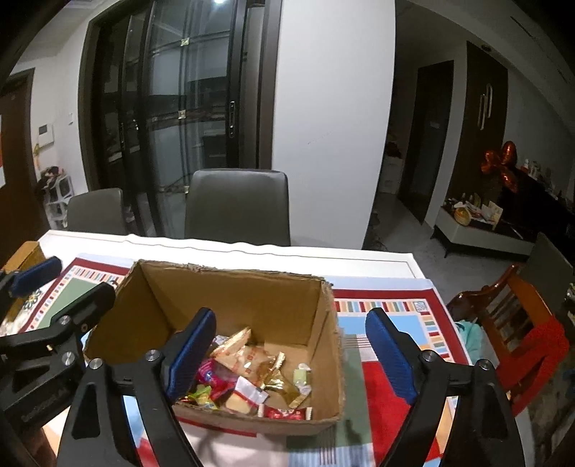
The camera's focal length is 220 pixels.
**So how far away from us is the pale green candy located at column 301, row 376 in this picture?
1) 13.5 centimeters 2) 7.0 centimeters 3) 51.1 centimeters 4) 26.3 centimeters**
4)

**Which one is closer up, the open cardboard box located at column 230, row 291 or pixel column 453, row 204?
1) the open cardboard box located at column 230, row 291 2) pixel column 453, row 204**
1)

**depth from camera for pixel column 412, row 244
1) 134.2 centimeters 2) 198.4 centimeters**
2)

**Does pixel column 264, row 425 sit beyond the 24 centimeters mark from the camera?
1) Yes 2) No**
2)

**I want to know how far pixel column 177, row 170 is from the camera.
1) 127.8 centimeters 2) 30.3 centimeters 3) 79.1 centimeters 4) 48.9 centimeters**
1)

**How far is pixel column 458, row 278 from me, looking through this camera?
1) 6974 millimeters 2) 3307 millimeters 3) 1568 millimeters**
3)

